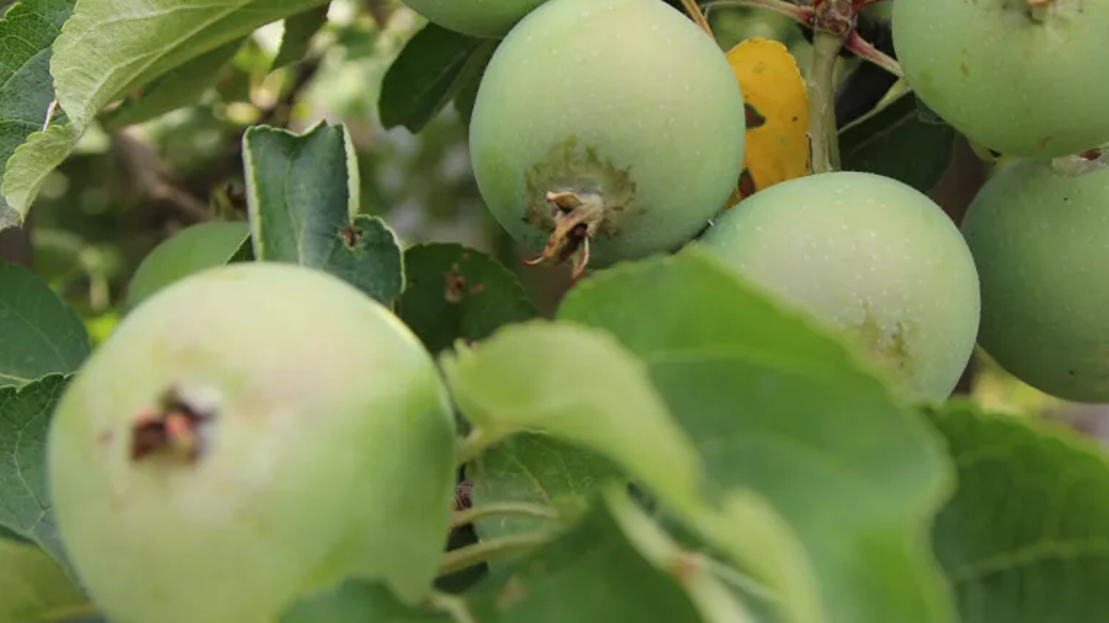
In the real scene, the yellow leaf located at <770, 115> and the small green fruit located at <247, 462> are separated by 13.8 centimeters, point to point.
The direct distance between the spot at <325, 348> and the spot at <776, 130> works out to 12.2 centimeters.
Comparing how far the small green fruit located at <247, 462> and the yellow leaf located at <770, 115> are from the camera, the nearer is the small green fruit.
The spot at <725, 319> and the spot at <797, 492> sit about 2.2 centimeters from each other.
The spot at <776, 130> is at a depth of 34.3 centimeters.
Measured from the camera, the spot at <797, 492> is 22.0 centimeters away.
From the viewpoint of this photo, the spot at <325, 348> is 24.0 centimeters away.
